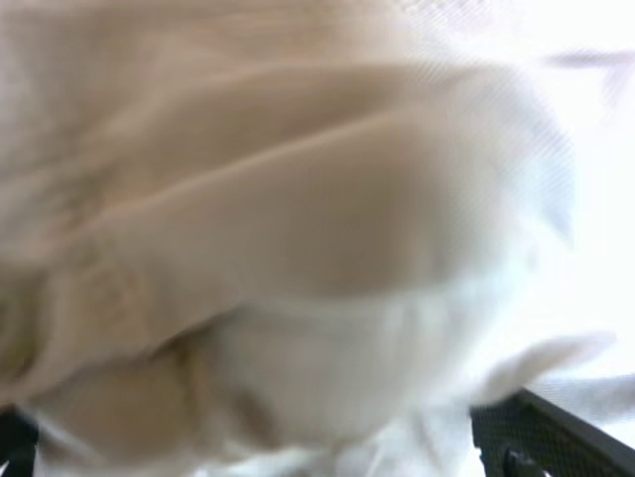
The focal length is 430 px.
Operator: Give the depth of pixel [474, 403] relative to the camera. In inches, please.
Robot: 3.9 in
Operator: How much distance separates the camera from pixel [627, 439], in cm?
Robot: 11.0 cm
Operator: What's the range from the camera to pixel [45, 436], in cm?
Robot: 7.9 cm
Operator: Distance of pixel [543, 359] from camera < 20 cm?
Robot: yes
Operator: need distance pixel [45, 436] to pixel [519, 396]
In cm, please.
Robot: 9.2 cm
